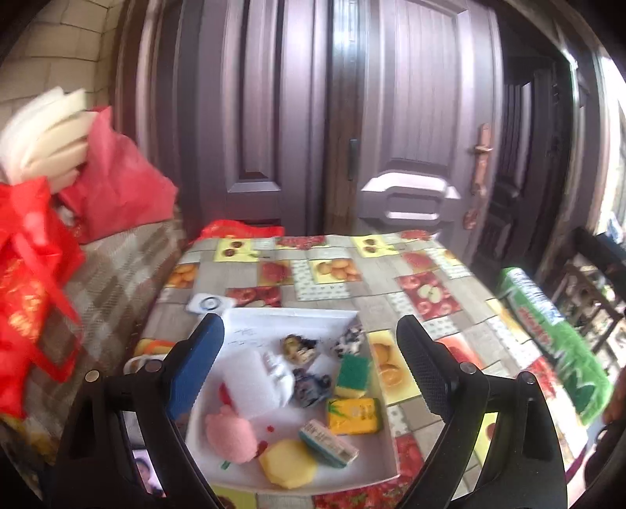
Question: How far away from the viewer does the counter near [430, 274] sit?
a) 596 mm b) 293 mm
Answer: a)

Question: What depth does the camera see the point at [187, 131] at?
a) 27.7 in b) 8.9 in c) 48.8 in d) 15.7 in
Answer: a)

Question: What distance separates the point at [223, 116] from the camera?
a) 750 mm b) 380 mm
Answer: a)

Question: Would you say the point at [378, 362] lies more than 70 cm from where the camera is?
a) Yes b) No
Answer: b)

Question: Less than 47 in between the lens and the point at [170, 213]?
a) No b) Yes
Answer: b)

